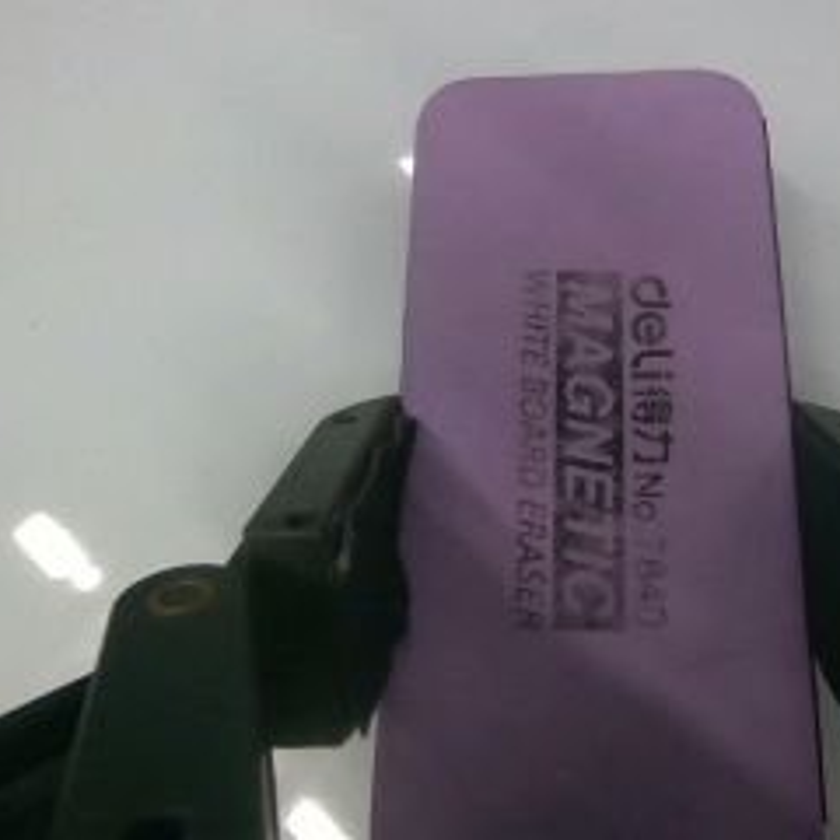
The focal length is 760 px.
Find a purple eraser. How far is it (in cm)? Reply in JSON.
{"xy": [600, 701], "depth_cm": 7.8}
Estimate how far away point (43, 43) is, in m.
0.157
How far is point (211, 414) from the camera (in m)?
0.131
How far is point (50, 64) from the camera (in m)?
0.155
